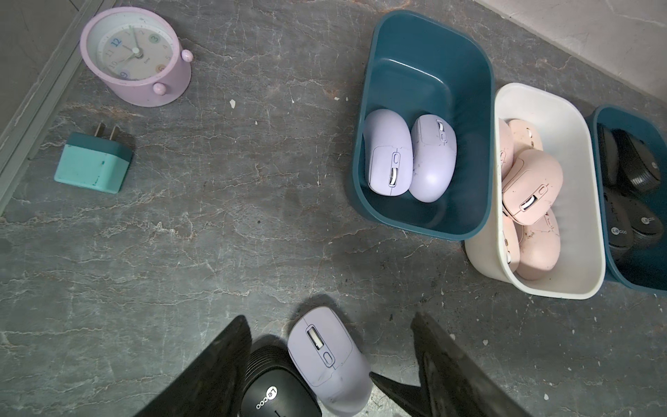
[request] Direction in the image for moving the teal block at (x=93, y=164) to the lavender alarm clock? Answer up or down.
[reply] up
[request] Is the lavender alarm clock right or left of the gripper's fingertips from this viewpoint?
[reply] left
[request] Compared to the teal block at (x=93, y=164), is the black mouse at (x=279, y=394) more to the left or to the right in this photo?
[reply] right
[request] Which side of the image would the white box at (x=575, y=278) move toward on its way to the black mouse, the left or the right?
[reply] left
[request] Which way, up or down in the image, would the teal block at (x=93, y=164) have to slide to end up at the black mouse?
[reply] down
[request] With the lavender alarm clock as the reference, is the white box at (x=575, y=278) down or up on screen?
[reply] down
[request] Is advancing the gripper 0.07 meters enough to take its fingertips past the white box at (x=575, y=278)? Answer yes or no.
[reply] no
